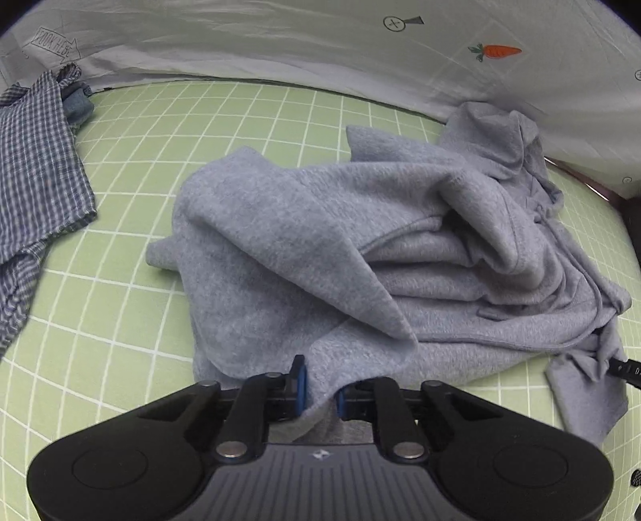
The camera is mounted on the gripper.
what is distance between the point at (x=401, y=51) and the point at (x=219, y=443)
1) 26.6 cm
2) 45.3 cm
2
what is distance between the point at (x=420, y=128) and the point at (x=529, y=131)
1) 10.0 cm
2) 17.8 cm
2
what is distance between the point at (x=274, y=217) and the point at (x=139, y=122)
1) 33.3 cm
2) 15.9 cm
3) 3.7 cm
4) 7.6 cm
1
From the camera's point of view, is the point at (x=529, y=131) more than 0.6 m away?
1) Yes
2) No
2
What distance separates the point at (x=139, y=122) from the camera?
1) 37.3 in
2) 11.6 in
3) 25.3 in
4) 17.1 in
2
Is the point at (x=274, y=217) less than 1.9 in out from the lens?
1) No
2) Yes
1
